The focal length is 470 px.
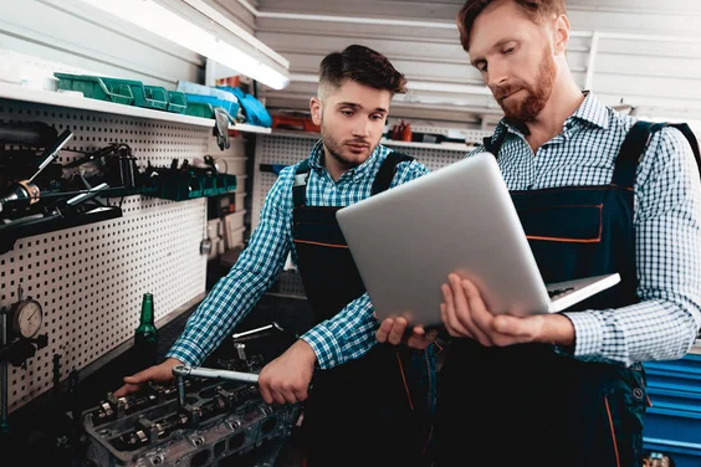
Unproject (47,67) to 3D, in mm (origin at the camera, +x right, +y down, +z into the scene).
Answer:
(-993, -545, 1564)

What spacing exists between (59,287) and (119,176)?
0.42 meters

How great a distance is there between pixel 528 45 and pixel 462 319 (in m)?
0.64

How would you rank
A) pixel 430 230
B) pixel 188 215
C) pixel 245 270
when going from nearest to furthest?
pixel 430 230, pixel 245 270, pixel 188 215

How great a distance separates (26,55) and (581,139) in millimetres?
1597

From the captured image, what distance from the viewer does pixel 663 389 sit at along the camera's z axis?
2386 mm

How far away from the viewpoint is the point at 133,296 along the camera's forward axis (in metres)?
2.09

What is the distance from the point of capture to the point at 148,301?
1881 millimetres

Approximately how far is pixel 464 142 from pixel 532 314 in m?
2.81

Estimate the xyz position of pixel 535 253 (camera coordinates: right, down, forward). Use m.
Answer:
(0.43, 0.05, 1.11)

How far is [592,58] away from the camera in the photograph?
3487 millimetres

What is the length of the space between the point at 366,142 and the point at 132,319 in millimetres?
1305

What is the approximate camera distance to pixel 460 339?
49.8 inches

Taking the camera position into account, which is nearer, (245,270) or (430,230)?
(430,230)

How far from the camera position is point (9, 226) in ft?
3.62

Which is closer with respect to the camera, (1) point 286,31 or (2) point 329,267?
(2) point 329,267

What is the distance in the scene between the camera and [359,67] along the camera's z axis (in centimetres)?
162

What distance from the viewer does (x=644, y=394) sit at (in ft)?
3.45

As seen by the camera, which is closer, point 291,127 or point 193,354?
point 193,354

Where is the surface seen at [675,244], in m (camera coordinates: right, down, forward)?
(0.61, 0.02, 0.88)

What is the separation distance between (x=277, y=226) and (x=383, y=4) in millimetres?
2883

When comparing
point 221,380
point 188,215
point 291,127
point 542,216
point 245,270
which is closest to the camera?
point 542,216

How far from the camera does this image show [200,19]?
149 cm
